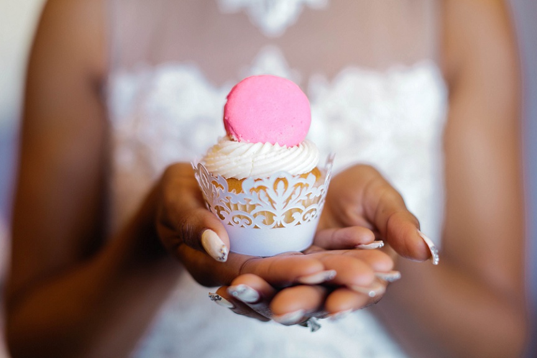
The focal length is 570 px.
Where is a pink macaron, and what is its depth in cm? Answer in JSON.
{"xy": [267, 111], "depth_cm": 31.3}
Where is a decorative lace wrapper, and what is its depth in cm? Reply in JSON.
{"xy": [267, 209], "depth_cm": 29.5}
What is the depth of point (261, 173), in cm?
29.8
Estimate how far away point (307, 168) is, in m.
0.311
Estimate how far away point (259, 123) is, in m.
0.312
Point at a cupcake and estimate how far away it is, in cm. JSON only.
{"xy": [265, 169], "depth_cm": 29.9}
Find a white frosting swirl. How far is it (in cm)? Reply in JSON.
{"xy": [260, 159], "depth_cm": 30.1}
